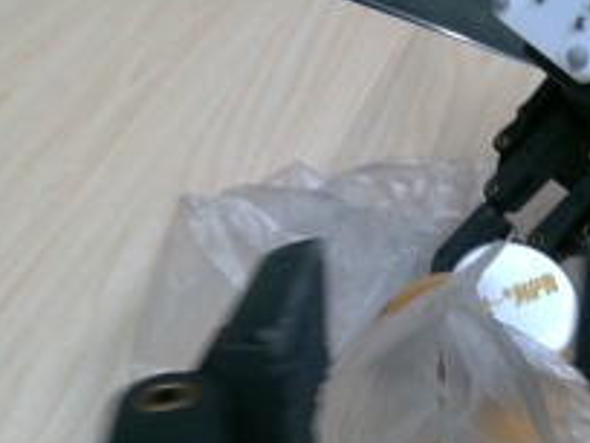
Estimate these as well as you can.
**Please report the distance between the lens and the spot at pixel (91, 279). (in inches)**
12.8 inches

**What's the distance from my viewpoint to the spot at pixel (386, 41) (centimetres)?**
41.7 centimetres

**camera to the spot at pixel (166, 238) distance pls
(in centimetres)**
33.5 centimetres

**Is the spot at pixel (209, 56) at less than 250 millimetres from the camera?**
no

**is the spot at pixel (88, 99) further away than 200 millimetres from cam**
yes

